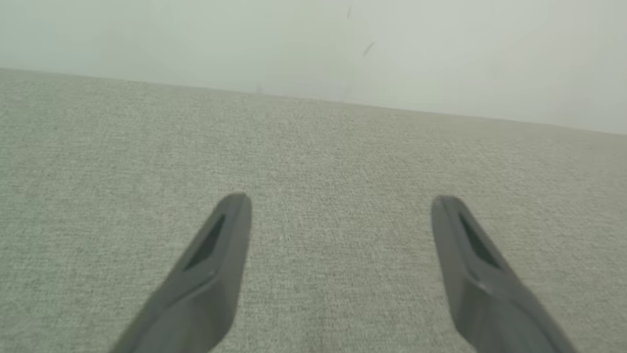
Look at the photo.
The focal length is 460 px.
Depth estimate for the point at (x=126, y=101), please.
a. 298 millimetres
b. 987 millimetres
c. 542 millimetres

a

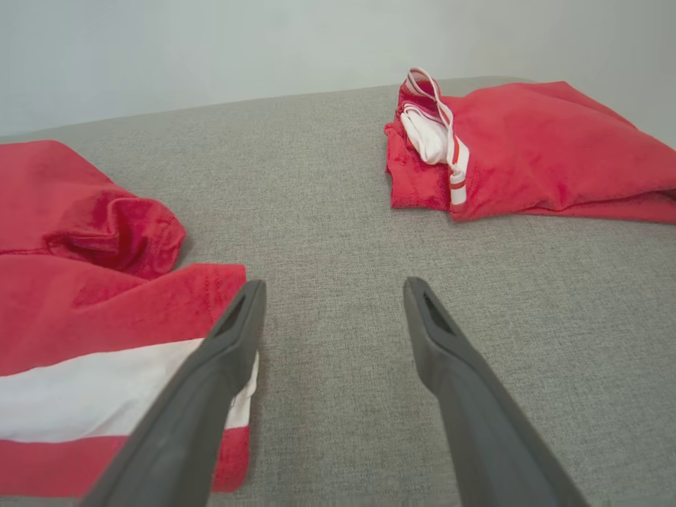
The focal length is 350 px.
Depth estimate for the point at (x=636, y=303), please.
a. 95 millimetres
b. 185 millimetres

b

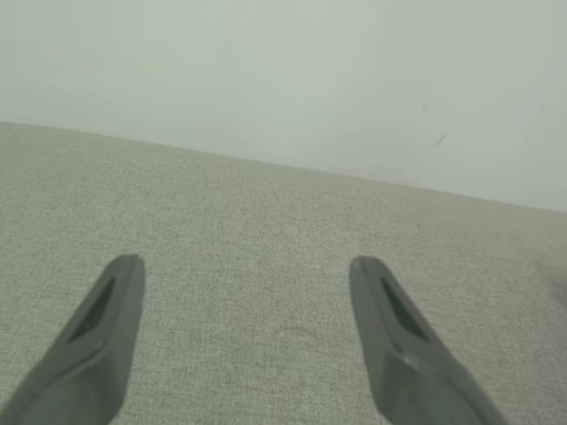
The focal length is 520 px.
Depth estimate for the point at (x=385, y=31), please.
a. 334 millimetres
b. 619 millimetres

b

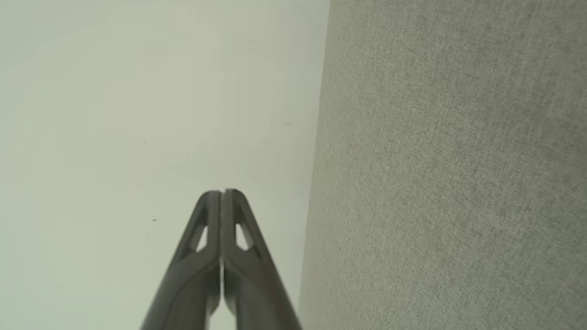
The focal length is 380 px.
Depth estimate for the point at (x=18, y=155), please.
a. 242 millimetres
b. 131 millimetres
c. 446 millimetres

c

